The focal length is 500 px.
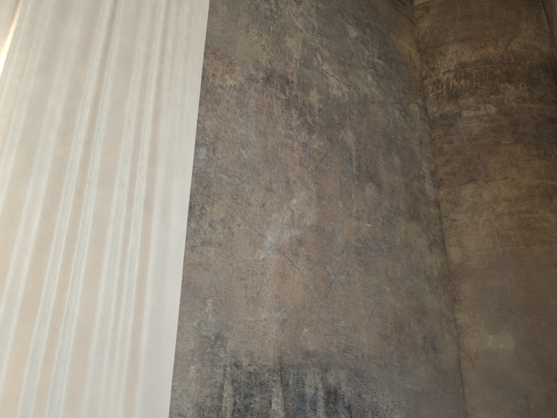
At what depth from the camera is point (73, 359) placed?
3292 millimetres

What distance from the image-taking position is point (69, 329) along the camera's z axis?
3353mm

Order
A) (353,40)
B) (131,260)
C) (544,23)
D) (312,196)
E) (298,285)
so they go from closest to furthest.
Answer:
(131,260) → (298,285) → (312,196) → (353,40) → (544,23)

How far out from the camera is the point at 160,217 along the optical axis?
13.6ft

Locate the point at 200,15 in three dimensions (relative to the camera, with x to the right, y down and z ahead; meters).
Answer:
(-0.82, -1.99, 5.53)

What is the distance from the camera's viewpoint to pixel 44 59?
13.6ft

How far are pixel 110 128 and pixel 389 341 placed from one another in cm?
361

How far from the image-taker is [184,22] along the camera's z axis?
5345mm

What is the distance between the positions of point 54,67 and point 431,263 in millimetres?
4863

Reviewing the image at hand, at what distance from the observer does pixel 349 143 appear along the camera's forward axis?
654 centimetres

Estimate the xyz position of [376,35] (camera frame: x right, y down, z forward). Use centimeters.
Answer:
(150, -262, 811)

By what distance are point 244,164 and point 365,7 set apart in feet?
14.2

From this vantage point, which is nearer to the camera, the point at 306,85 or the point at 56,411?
the point at 56,411

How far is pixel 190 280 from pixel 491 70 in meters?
6.28

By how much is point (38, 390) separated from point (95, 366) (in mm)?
388

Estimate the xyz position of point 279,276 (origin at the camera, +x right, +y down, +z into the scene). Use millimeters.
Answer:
(8, 658, 4909)

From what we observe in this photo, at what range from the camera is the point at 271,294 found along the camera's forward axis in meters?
4.75

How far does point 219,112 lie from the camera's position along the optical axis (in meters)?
5.33

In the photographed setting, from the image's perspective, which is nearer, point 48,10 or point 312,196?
point 48,10

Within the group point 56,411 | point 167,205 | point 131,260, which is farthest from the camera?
point 167,205

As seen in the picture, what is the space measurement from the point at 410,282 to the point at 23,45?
15.4 feet

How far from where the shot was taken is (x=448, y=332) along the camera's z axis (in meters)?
6.24
